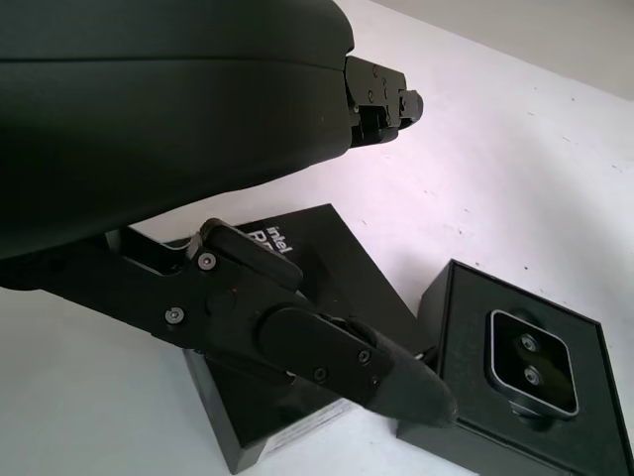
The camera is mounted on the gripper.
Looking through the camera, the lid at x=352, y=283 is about 0.170 meters away.
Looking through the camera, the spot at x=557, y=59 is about 0.422 meters away.
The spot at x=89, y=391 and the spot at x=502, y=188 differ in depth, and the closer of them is the spot at x=89, y=391.
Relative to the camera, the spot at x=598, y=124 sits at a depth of 0.374 meters.
